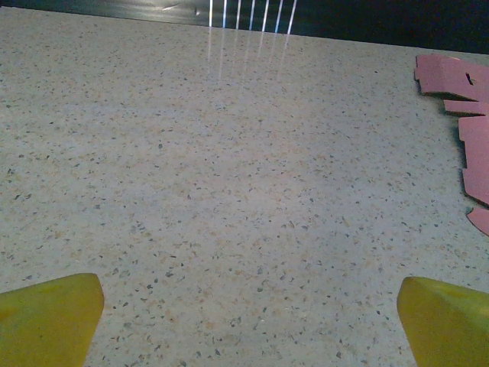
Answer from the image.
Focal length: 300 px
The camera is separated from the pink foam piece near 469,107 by 31 centimetres.
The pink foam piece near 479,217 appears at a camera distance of 23 centimetres.
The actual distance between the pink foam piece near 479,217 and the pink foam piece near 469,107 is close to 15 centimetres.
